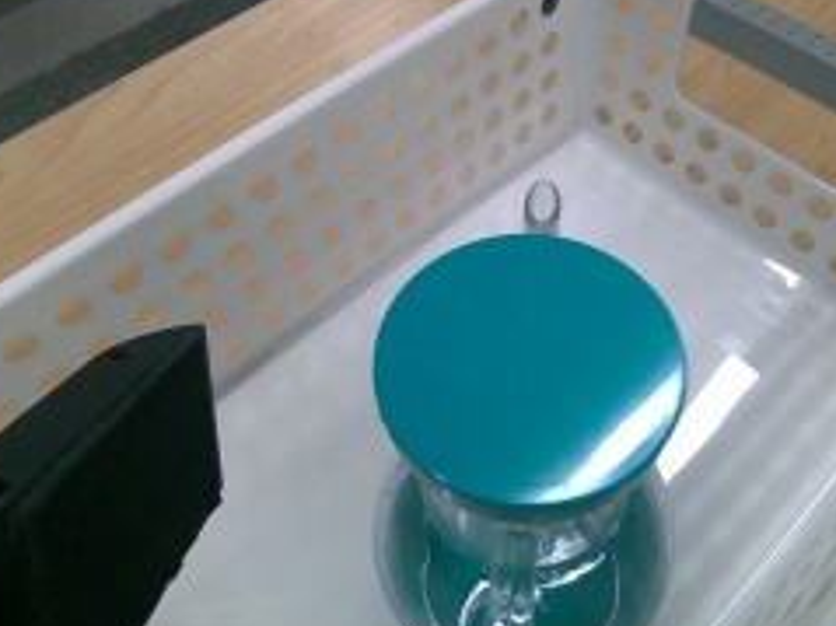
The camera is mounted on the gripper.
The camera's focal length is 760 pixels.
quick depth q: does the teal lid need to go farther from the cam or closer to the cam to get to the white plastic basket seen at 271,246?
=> Farther.
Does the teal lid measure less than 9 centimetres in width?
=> Yep.
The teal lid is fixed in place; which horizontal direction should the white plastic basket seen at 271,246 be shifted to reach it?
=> Right.
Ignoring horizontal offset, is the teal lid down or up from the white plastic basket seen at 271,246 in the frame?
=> Down.
